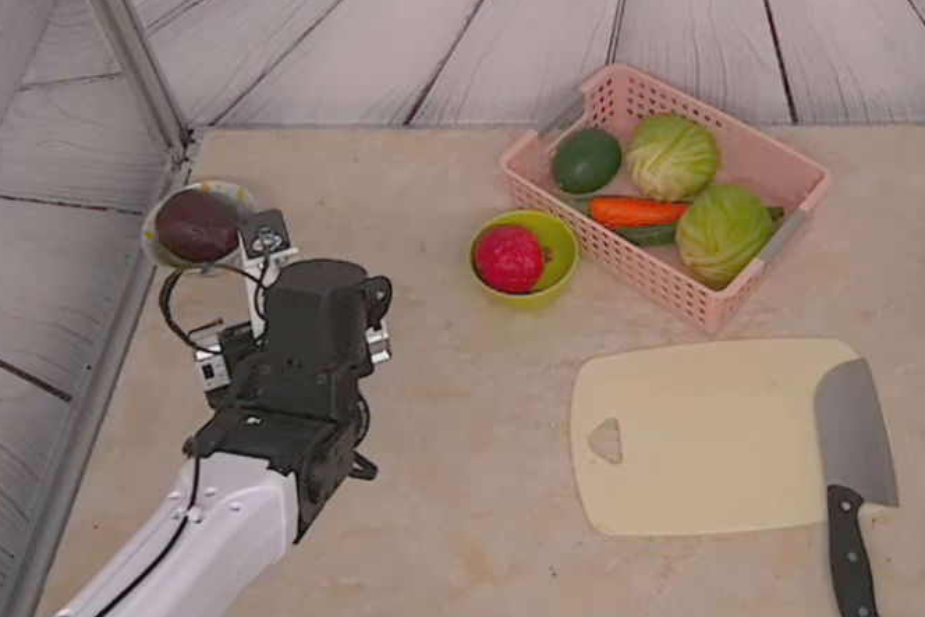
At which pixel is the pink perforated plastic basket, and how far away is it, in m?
(651, 282), 1.049 m
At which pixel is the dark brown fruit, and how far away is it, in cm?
(195, 226), 106.5 cm
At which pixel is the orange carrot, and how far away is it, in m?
(609, 211), 1.112 m
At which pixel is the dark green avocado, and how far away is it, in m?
(585, 162), 1.145 m
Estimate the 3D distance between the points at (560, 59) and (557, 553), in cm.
54.8
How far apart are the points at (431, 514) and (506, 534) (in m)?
0.070
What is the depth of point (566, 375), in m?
1.021
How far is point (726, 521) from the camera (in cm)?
92.0
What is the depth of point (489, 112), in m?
1.253
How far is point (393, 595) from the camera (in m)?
0.883
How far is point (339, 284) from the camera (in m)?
0.669
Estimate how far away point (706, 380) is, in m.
1.015
